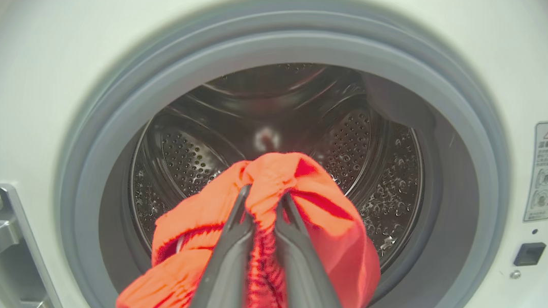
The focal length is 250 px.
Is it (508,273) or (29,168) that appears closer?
(29,168)

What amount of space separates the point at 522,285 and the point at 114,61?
0.31 m

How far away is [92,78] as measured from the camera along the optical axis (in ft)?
0.38

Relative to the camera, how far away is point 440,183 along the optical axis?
0.628 feet

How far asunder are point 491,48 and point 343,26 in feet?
0.26

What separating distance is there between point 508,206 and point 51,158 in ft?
0.90

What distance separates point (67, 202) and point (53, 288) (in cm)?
7.5

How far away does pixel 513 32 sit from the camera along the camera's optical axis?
0.12 meters

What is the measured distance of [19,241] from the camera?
0.14 m

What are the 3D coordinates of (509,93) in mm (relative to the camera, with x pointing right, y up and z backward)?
(128, 33, -138)

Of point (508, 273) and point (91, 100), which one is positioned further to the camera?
point (508, 273)

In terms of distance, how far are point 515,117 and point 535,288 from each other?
0.483 ft

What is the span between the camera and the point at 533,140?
0.490 feet

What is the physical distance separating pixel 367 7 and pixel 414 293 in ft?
0.72

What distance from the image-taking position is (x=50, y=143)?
0.12 meters

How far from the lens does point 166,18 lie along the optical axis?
0.11 meters

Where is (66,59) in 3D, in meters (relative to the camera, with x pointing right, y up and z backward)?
(-0.100, 0.046, -0.112)

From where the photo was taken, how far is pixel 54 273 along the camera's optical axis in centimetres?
15.7

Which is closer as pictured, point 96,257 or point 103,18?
point 103,18

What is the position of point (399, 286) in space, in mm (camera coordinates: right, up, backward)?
(109, -117, -227)

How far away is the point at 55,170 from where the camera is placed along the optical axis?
13.1cm
